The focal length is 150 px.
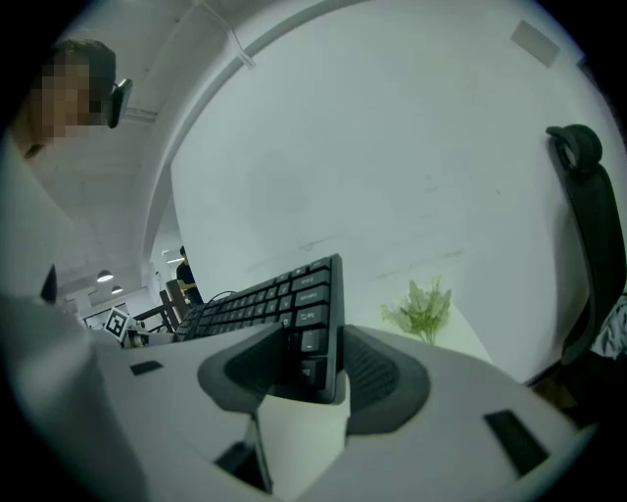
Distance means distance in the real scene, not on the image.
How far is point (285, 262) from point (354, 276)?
0.814ft

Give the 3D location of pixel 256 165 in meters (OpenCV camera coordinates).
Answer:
(-0.229, -0.338, 0.511)

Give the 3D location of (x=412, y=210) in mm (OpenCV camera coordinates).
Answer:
(260, -108, 342)

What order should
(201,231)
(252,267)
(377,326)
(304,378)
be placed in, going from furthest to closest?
1. (201,231)
2. (252,267)
3. (377,326)
4. (304,378)

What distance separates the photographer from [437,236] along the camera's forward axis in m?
0.33

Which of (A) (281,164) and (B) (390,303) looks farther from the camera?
(A) (281,164)

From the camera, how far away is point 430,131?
0.28 metres

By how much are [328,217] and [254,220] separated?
31.0cm

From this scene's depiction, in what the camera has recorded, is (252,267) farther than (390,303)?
Yes

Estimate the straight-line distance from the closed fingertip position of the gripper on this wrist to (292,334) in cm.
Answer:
1.6

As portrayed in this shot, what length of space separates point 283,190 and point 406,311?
20.24 inches

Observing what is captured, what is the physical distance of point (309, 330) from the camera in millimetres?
103

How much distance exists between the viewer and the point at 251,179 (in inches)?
20.96

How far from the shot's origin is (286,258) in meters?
0.53

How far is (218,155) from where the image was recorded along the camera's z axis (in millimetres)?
590

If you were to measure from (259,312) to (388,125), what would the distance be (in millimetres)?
525

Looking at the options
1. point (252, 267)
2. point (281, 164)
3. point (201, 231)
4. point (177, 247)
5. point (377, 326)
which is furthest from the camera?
point (177, 247)

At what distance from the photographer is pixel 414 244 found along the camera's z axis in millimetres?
354

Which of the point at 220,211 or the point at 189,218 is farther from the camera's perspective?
the point at 189,218

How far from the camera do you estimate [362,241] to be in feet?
1.35

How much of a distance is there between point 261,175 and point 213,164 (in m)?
0.38

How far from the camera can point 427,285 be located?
352mm

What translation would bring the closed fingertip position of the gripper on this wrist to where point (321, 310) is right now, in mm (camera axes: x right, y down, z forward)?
(12, -8, 1)

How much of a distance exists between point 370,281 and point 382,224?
0.562ft

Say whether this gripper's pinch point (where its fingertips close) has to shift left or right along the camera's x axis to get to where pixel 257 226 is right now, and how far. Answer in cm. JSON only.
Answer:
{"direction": "left", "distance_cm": 22.1}

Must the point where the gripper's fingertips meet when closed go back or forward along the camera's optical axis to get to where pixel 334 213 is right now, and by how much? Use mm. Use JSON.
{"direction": "forward", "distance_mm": 324}

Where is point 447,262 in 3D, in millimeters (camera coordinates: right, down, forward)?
(361, 30, 323)
